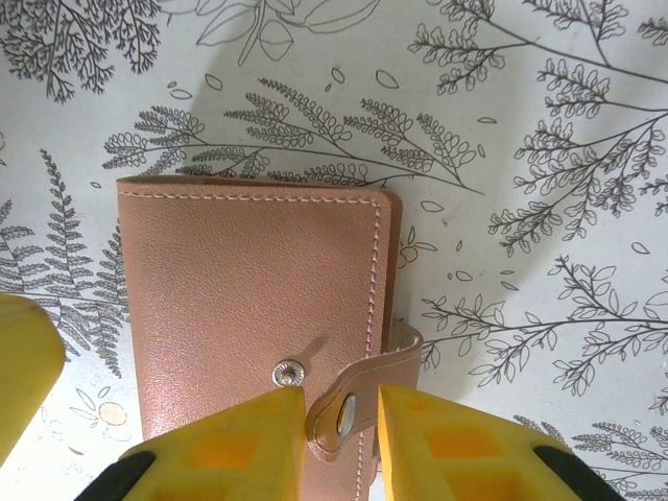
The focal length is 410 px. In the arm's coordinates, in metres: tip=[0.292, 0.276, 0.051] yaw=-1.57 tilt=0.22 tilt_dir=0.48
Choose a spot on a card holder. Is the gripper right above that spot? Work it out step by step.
Card holder: at (251, 303)
Where the gripper would land: (342, 403)
Gap right in the picture ≈ -0.025 m
Gap up in the picture ≈ 0.017 m
Picture right, in the arm's axes = (cos(yaw), sin(yaw)) = (cos(-1.57), sin(-1.57)) = (0.001, -1.000)
Picture up, in the arm's axes = (-sin(yaw), cos(yaw)) = (1.000, 0.001)
Move = gap right * picture right + gap up * picture up = -0.025 * (0.001, -1.000) + 0.017 * (1.000, 0.001) = (0.017, 0.025) m
Target = tip + move = (0.292, 0.276) + (0.017, 0.025) = (0.309, 0.301) m
Length of the move = sqrt(0.017^2 + 0.025^2) = 0.030 m
Lined up (within 0.02 m)? 0.030 >= 0.02, so no
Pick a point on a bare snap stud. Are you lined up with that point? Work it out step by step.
Bare snap stud: at (288, 373)
Where the gripper would land: (342, 403)
Gap right in the picture ≈ -0.016 m
Gap up in the picture ≈ -0.004 m
Picture right, in the arm's axes = (cos(yaw), sin(yaw)) = (cos(-1.57), sin(-1.57)) = (0.001, -1.000)
Picture up, in the arm's axes = (-sin(yaw), cos(yaw)) = (1.000, 0.001)
Move = gap right * picture right + gap up * picture up = -0.016 * (0.001, -1.000) + (-0.004) * (1.000, 0.001) = (-0.004, 0.016) m
Target = tip + move = (0.292, 0.276) + (-0.004, 0.016) = (0.288, 0.292) m
Length of the move = sqrt((-0.004)^2 + 0.016^2) = 0.016 m
Lined up (within 0.02 m)? 0.016 < 0.02, so yes
